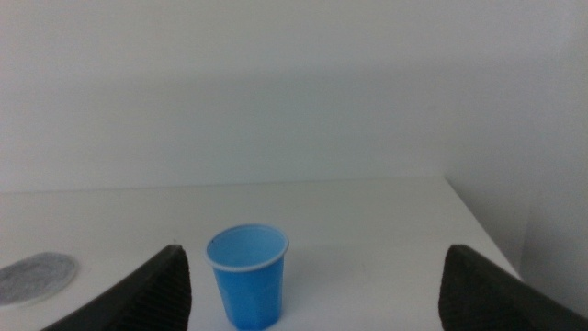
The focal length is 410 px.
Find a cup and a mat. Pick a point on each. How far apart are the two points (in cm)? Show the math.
Cup: at (248, 275), depth ≈ 33.2 cm
Mat: at (38, 278), depth ≈ 45.9 cm
Difference across the image ≈ 24.6 cm
Depth difference = 45.9 − 33.2 = 12.7 cm
Straight-line distance = √(difference across the image² + depth difference²) = √(24.6² + 12.7²) = 27.7 cm
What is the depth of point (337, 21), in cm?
56.9
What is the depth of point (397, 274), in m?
0.429
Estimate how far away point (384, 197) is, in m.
0.598
